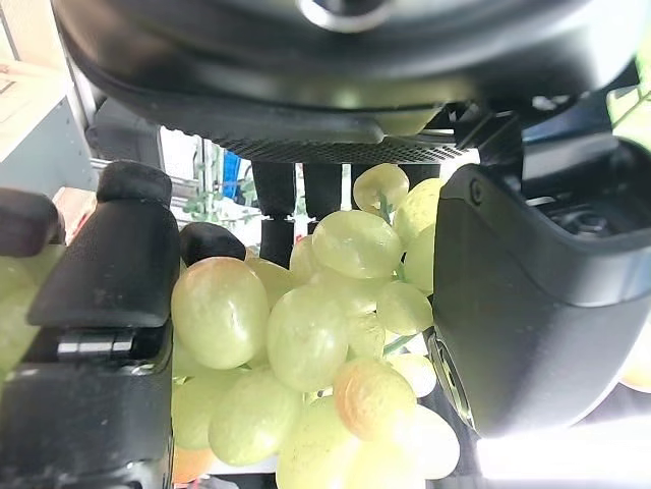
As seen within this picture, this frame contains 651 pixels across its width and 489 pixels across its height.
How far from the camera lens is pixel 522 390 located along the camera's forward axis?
0.064m

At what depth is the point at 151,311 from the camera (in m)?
0.067

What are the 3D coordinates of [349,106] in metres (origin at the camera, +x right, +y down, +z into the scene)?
(0.001, -0.026, 0.053)

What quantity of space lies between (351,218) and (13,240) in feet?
0.309

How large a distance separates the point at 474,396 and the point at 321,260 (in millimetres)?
55

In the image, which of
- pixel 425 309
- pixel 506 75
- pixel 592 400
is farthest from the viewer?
pixel 425 309

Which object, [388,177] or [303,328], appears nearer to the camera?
[303,328]

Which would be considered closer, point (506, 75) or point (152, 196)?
point (506, 75)

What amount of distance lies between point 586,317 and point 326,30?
60 mm

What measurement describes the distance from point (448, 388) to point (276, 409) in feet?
0.158

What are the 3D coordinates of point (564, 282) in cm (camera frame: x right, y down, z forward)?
(3.5, 0.4, 4.9)

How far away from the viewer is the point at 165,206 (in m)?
0.089

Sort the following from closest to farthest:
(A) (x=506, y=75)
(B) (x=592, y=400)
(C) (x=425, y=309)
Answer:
(A) (x=506, y=75), (B) (x=592, y=400), (C) (x=425, y=309)

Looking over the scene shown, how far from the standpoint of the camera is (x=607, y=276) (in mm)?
48

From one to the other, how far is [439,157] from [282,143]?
0.047 m

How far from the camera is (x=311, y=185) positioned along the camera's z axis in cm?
14.9

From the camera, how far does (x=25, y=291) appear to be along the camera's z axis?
0.078 metres

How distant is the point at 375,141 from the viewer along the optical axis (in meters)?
0.061

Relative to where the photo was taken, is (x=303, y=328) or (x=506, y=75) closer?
(x=506, y=75)

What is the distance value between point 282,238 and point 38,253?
0.283 ft

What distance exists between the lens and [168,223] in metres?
0.083

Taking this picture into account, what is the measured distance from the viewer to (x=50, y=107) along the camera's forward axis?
0.449 m

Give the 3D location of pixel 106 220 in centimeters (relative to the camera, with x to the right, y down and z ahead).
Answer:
(-5.7, -0.8, 7.5)
